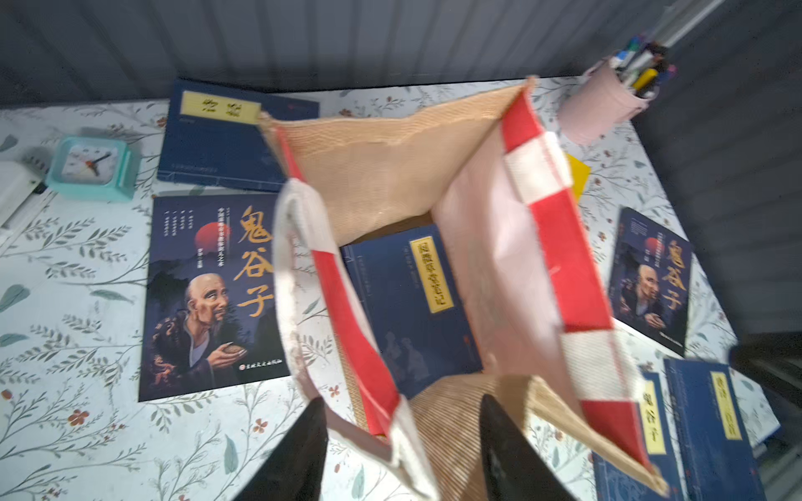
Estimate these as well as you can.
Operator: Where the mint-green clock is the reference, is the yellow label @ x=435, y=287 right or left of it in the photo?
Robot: right
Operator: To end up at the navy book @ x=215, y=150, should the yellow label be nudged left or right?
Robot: left
